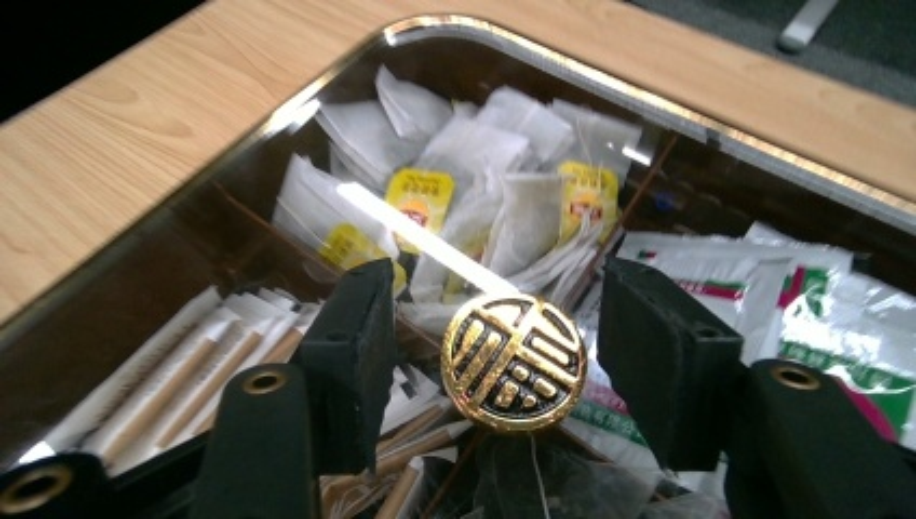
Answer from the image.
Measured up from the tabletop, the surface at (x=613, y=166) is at 0.038 m.
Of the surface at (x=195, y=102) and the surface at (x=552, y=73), the surface at (x=195, y=102) is lower.
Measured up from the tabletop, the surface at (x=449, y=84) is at 0.037 m.
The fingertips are 0.085 m off the tabletop.
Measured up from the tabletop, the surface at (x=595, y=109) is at 0.049 m.
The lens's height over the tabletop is 0.186 m.
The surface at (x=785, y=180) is 0.053 m above the tabletop.
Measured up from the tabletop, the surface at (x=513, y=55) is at 0.056 m.
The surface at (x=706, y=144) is 0.053 m above the tabletop.
